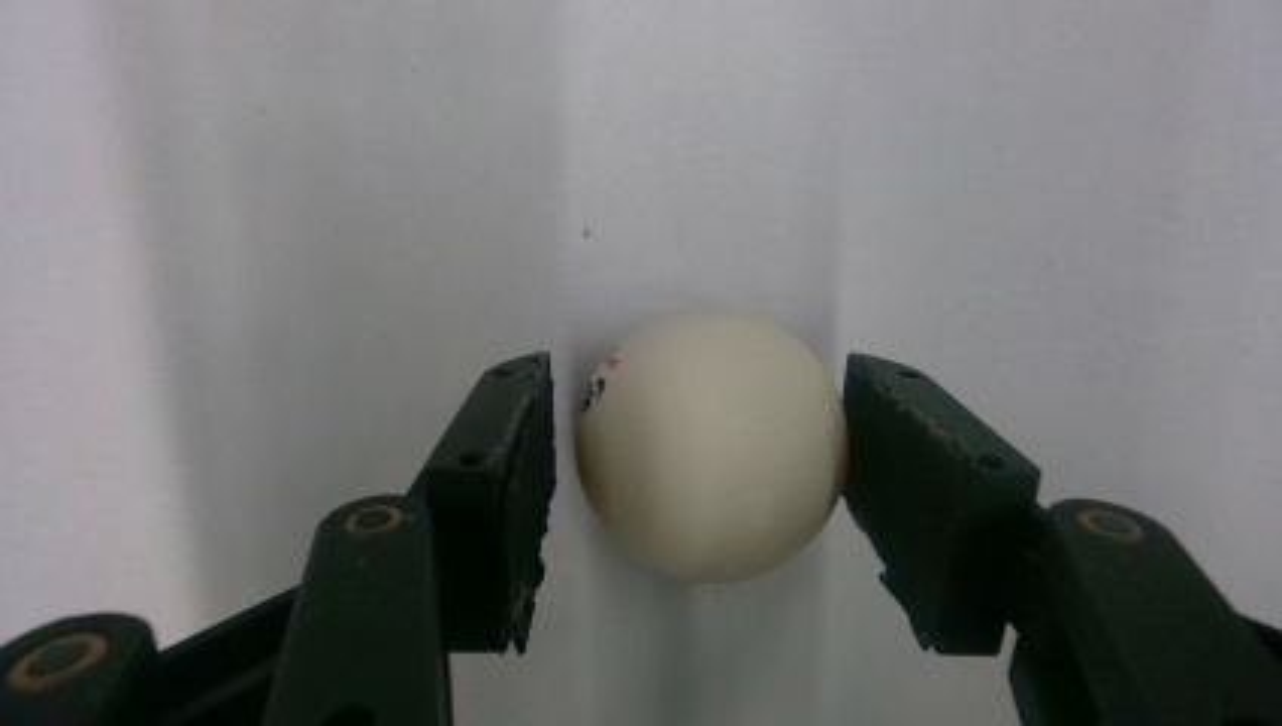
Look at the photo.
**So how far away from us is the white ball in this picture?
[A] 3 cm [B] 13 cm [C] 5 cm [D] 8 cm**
[D] 8 cm

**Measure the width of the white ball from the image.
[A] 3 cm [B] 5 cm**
[A] 3 cm

